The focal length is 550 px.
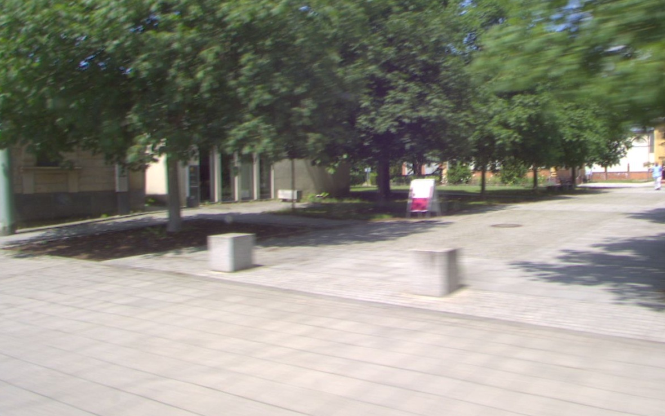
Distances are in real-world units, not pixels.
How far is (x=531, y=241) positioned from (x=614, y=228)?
10.8ft

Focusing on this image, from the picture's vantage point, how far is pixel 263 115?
10294 millimetres

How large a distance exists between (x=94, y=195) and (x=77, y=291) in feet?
34.9

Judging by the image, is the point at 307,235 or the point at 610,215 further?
the point at 610,215

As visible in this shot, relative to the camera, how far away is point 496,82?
19.4ft

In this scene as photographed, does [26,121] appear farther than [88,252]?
No

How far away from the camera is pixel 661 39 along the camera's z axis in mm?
4628

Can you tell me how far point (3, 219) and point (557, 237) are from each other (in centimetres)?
1332

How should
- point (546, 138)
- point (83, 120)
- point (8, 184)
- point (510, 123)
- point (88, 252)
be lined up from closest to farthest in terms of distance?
point (83, 120) < point (88, 252) < point (8, 184) < point (510, 123) < point (546, 138)

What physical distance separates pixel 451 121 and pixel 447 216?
3.04 meters

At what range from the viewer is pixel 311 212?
1928cm

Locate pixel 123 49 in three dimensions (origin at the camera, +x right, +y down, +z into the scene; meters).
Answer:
(-3.49, -2.57, 9.72)

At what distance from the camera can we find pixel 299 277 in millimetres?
7930

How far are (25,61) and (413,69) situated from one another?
10498 millimetres

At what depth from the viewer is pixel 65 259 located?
10581 mm

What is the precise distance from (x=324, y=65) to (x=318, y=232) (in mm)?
4341

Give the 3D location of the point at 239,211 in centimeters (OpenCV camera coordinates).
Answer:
(-314, 11, 1963)

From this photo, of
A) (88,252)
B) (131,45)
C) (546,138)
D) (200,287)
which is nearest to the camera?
(200,287)

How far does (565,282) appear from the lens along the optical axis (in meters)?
6.67

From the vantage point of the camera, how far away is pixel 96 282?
26.9ft

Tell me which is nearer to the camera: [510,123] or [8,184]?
[8,184]

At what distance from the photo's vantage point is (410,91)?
52.1ft

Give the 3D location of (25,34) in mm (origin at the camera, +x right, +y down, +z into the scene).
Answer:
(-4738, -2611, 9171)
